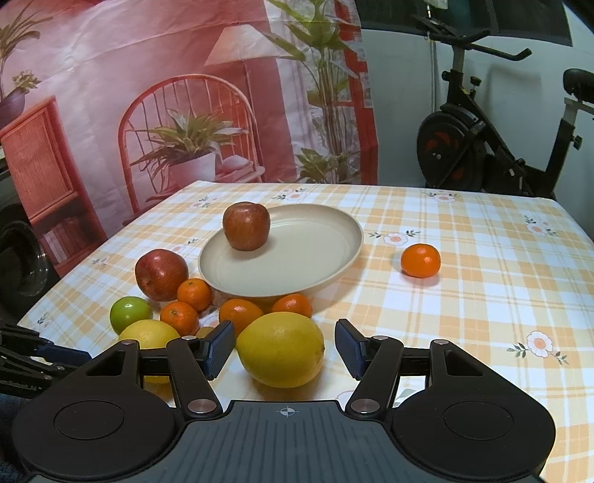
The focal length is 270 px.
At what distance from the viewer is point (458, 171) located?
1090mm

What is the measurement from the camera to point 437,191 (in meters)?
0.433

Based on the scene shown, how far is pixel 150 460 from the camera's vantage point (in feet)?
0.120

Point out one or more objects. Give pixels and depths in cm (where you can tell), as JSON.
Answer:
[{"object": "exercise bike", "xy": [494, 149]}, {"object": "smaller lemon", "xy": [280, 349], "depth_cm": 17.3}]

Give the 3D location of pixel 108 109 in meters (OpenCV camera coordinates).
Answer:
(-0.463, -0.397, 0.542)

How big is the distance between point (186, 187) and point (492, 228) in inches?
27.50

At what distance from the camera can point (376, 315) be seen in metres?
0.238

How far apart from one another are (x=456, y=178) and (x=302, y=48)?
3.056 ft

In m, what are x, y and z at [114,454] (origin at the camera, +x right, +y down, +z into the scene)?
(-0.032, 0.036, 0.035)

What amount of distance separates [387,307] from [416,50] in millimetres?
1637

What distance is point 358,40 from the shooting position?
76.4 cm

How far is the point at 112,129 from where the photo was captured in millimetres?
575

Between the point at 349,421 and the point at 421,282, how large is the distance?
0.800ft

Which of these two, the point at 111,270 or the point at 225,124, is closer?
the point at 111,270

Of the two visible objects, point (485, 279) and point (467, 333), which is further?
point (485, 279)

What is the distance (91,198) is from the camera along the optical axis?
622 millimetres

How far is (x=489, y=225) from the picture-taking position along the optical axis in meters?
0.313
